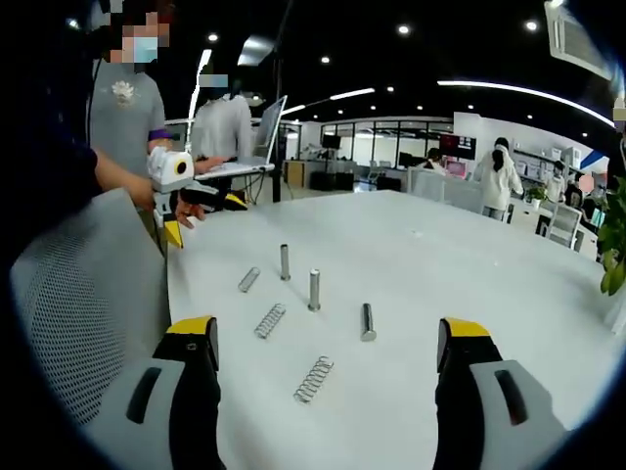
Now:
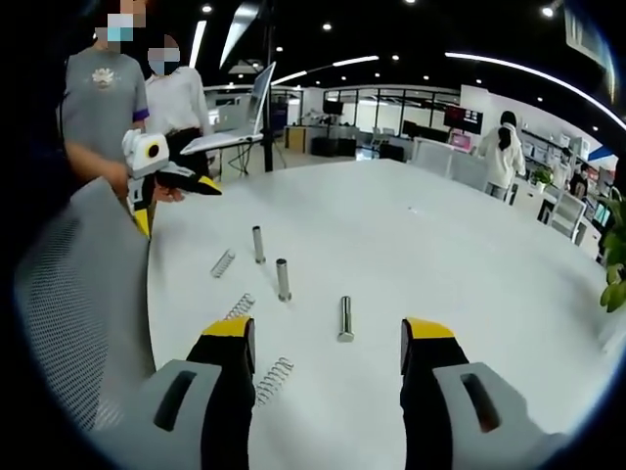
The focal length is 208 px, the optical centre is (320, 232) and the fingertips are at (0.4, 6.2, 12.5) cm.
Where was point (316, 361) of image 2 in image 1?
[349, 359]
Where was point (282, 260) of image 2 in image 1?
[313, 274]
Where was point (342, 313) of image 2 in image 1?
[365, 318]
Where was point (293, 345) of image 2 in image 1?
[326, 346]
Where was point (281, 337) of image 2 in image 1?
[314, 340]
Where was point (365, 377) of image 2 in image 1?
[392, 370]
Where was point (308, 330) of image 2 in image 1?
[338, 333]
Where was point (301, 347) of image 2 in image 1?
[333, 348]
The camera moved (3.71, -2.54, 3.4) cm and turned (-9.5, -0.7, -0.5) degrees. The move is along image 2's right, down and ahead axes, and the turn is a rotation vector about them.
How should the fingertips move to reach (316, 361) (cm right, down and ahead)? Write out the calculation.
In image 1: (349, 359)
Lens distortion: significant, but it mostly cancels in the depth
With the camera's turn undone = (349, 359) rotated by (9.5, 0.7, 0.5) degrees = (348, 316)
Parallax in y = 316 - 361 = -45 px
Pixels from centre = 316 - 232 = 84 px
Depth = (focal length * move down - pixels from centre * move ahead) / parallax = (208 * (-2.54) - 84 * 3.4) / (-45) = (-528.32 - 285.6) / (-45) = -813.92 / (-45) = 18.1 cm
Right of the camera ≈ -0.5 cm
Down from the camera ≈ 13.1 cm
Offset = (right, down, depth) - fingertips = (-0.5, 13.1, 18.1) - (0.4, 6.2, 12.5) = (-0.9, 6.9, 5.6) cm
Would the fingertips close on that exact spot? no
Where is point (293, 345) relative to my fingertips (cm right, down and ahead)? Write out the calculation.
In image 1: (326, 346)
Lens distortion: significant, but it mostly cancels in the depth
With the camera's turn undone = (326, 346) rotated by (9.5, 0.7, 0.5) degrees = (327, 305)
Parallax in y = 305 - 345 = -40 px
Pixels from centre = 305 - 232 = 73 px
Depth = (focal length * move down - pixels from centre * move ahead) / parallax = (208 * (-2.54) - 73 * 3.4) / (-40) = (-528.32 - 248.2) / (-40) = -776.52 / (-40) = 19.4 cm
Right of the camera ≈ -2.8 cm
Down from the camera ≈ 11.8 cm
Offset = (right, down, depth) - fingertips = (-2.8, 11.8, 19.4) - (0.4, 6.2, 12.5) = (-3.2, 5.6, 6.9) cm
Would the fingertips close on that exact spot? no
